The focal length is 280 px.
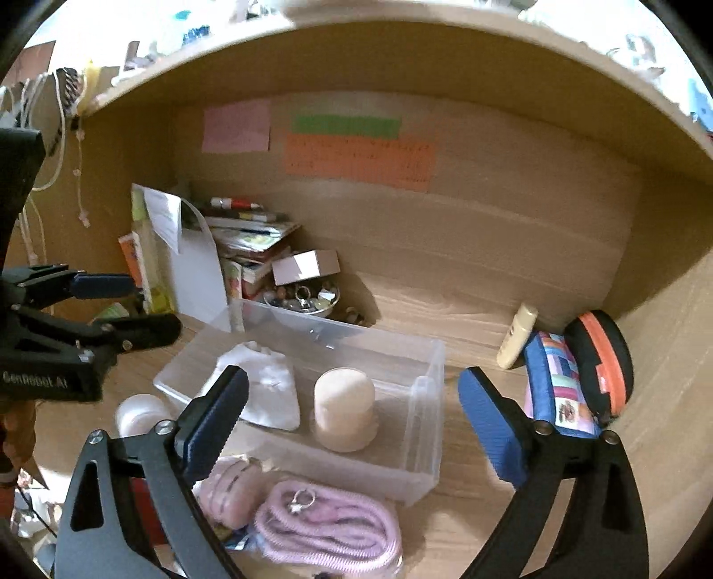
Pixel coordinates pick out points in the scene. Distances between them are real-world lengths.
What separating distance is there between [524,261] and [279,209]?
0.37 m

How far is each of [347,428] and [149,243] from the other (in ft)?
1.21

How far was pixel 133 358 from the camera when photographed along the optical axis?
301mm

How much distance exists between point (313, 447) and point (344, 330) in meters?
0.13

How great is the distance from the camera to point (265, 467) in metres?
0.22

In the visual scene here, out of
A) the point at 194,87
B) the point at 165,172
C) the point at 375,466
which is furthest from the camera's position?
the point at 165,172

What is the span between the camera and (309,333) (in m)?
0.32

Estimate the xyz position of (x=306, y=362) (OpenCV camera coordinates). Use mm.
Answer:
(-59, 86, 345)

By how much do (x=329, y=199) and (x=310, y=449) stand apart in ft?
1.04

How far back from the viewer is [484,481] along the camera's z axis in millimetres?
212

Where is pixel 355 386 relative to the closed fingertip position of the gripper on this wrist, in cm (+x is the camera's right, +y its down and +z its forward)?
(0.2, 4.4, 10.5)

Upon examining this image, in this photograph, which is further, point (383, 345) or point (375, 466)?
point (383, 345)

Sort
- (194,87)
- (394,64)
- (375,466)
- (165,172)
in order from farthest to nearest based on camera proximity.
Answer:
(165,172) → (194,87) → (394,64) → (375,466)

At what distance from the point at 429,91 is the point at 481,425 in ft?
1.11

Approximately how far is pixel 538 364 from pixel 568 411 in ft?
0.27

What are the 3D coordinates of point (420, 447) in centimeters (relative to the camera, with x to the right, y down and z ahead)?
(6.2, 13.9, 22.0)

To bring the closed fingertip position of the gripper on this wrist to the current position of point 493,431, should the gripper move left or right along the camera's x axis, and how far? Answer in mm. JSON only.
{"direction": "right", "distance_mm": 47}

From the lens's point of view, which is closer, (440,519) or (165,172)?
(440,519)

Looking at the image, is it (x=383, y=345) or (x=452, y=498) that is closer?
(x=452, y=498)

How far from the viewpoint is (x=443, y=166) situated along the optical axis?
305 mm

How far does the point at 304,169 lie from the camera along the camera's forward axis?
362 mm

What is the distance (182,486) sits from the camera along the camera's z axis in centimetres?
4.5

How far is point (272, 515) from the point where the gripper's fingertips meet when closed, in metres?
0.16

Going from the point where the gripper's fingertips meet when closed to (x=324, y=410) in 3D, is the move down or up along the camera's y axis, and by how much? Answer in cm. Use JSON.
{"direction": "down", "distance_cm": 5.9}

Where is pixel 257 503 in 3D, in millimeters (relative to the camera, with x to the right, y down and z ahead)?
(-79, 172, 169)

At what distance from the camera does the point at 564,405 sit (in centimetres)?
22.0

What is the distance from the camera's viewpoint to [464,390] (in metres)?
0.10
